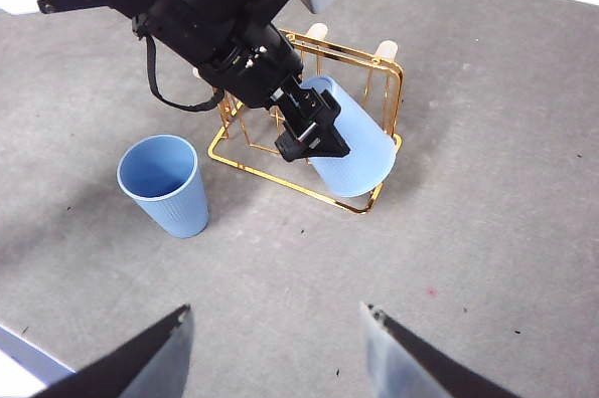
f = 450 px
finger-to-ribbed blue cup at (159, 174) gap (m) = 0.433
